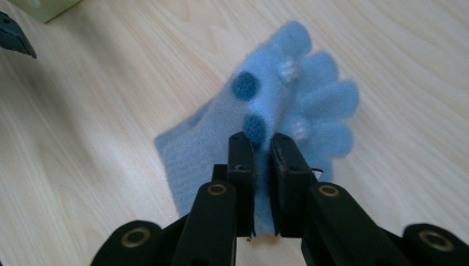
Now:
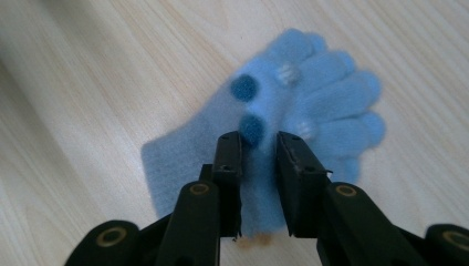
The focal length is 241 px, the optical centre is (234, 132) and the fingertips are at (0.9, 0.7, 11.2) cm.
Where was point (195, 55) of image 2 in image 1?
[192, 72]
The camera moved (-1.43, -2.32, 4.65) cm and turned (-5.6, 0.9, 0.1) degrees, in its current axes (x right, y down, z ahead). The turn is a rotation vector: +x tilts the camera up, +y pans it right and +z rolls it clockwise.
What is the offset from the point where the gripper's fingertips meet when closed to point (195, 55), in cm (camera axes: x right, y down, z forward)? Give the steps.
Match in image 1: (192, 72)
Lens distortion: small
With the camera's turn undone = (192, 72) rotated by (5.6, -0.9, -0.1) degrees = (187, 46)
Shift in y = 46 − 55 = -9 px, too small to triangulate
Depth by eye ≈ 15.2 cm
Right of the camera = (x − centre x) × depth / focal length = (195 − 234) × 15.2 / 241 = -2.5 cm
Down from the camera = (y − centre y) × depth / focal length = (55 − 132) × 15.2 / 241 = -4.9 cm
From the fingertips = (right, down, depth) − fingertips = (-2.5, -4.9, 15.2) − (0.9, 0.7, 11.2) = (-3.4, -5.6, 4.0) cm
Would closing now pinch that exact spot? no
